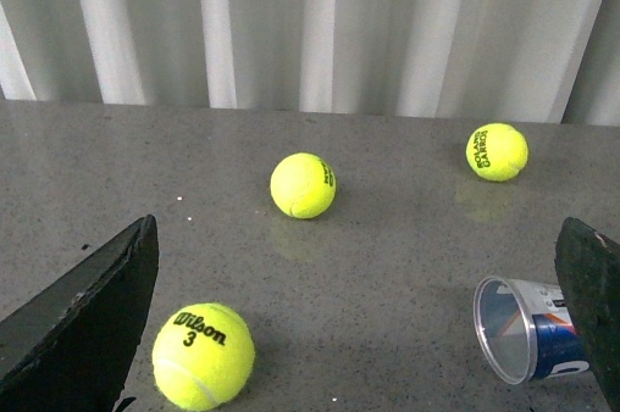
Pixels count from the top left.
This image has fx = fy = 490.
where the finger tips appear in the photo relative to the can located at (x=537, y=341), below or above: above
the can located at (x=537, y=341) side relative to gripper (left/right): right
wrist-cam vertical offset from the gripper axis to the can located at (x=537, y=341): 0.21 m down
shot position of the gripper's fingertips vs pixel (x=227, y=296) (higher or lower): higher
